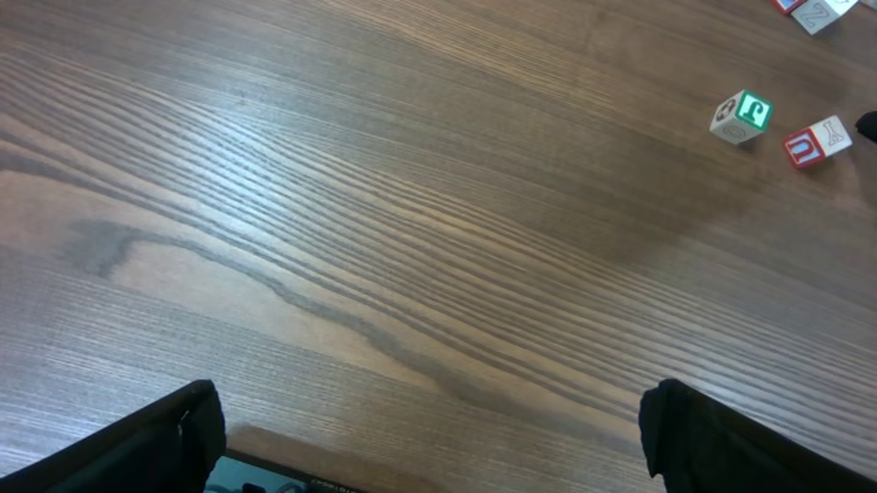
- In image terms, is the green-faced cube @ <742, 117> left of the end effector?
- No
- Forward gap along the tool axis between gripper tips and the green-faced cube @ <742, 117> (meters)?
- 0.314 meters
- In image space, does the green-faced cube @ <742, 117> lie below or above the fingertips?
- Above
